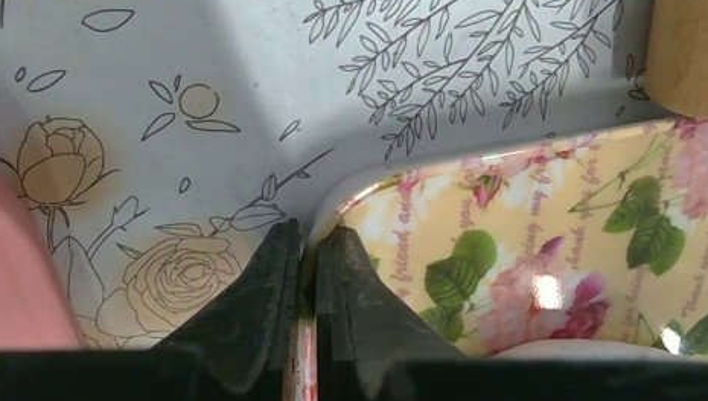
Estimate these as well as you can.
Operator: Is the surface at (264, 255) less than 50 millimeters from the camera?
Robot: No
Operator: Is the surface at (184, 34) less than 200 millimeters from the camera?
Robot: Yes
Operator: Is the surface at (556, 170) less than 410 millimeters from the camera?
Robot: Yes
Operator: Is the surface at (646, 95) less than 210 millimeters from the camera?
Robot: Yes
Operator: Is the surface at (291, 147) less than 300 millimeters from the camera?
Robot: Yes
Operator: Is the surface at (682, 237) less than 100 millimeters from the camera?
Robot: No
